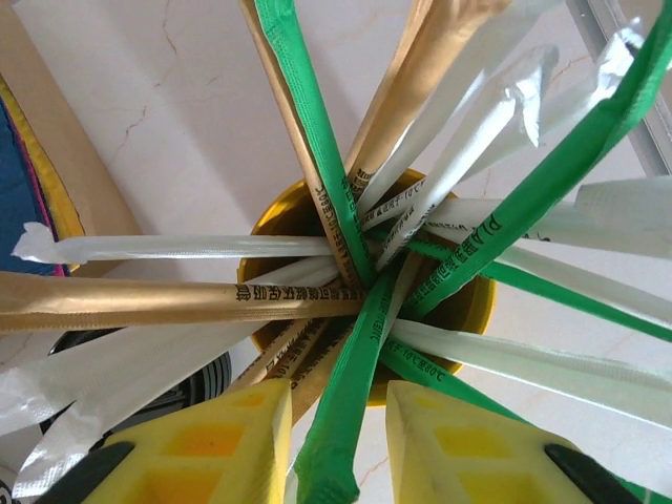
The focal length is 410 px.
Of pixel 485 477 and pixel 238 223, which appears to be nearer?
pixel 485 477

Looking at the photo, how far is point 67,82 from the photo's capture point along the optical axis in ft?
0.936

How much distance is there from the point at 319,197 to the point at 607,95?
9.1 centimetres

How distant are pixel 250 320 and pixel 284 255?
0.098ft

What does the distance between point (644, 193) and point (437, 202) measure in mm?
67

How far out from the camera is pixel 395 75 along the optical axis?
0.093 meters

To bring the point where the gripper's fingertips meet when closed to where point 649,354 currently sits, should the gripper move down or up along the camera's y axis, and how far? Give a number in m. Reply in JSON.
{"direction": "down", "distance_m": 0.029}

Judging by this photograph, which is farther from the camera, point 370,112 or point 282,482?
point 370,112

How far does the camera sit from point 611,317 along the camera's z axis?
3.93 inches

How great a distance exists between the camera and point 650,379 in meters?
0.094

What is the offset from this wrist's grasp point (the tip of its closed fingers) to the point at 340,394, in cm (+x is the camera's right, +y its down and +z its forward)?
(0.0, 0.0, 0.3)

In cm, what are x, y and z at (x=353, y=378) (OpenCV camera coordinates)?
(0.5, 3.2, 10.5)

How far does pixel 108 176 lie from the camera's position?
279mm

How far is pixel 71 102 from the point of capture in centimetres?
28.5

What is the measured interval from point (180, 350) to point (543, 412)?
23.3cm

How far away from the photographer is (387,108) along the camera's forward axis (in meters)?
0.105

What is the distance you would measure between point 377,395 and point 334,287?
5.2 cm

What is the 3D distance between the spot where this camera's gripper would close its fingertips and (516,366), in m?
0.062

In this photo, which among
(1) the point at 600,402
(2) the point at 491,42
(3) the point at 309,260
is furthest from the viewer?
(3) the point at 309,260

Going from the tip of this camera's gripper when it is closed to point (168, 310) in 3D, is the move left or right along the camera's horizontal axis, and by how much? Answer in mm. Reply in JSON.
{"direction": "left", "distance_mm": 48}

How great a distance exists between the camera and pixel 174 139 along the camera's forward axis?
279 mm

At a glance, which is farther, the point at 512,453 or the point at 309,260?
the point at 309,260

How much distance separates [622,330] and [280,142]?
0.246 meters

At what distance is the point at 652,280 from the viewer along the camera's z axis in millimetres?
254

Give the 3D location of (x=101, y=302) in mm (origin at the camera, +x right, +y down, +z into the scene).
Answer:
(-57, 12, 100)

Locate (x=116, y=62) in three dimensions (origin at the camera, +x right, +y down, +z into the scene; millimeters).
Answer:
(-151, -131, 282)

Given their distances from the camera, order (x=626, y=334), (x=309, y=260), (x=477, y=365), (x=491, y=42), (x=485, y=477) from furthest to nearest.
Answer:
(x=626, y=334)
(x=309, y=260)
(x=477, y=365)
(x=491, y=42)
(x=485, y=477)
